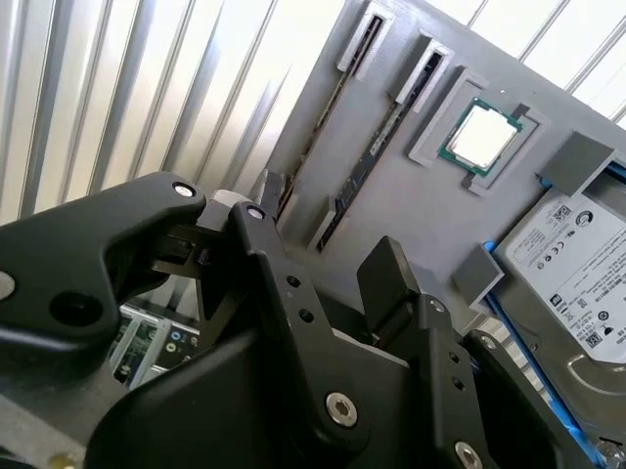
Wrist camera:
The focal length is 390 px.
[INFO] camera-to-point x=594, y=161 distance: 22 centimeters
[INFO] point x=324, y=82 distance from lens: 23 centimeters
[INFO] point x=509, y=278 depth value: 25 centimeters
[INFO] nearer item, point x=266, y=294 vs point x=436, y=214: Point x=266, y=294
[INFO] point x=160, y=406 depth (from camera): 6 centimeters
[INFO] point x=550, y=160 z-depth: 25 centimeters
